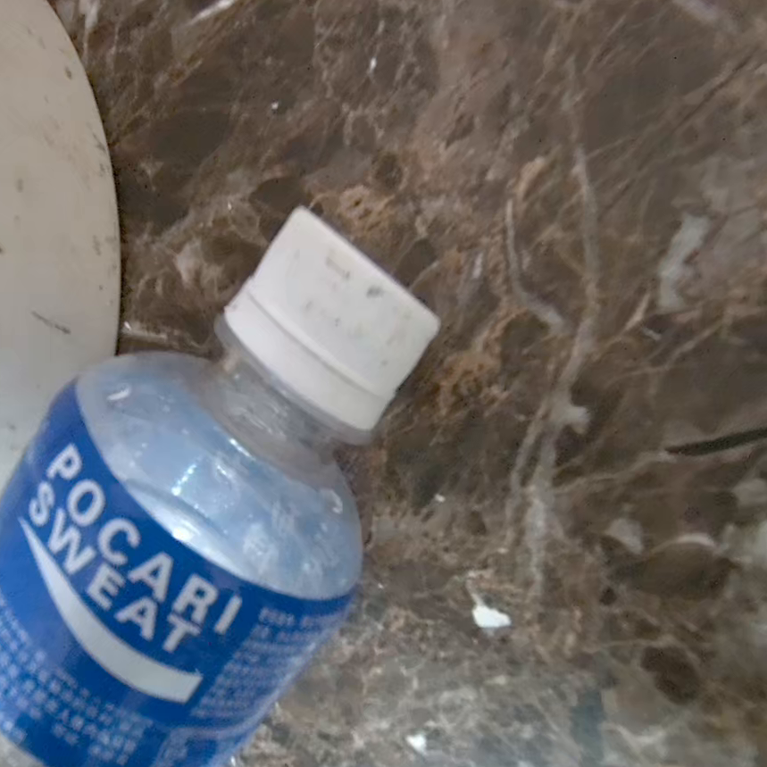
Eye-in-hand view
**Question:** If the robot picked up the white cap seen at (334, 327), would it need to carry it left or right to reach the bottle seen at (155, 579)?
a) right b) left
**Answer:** b

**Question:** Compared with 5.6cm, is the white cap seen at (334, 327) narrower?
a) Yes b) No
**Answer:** a

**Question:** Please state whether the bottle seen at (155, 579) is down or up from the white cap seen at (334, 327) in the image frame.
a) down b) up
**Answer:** a

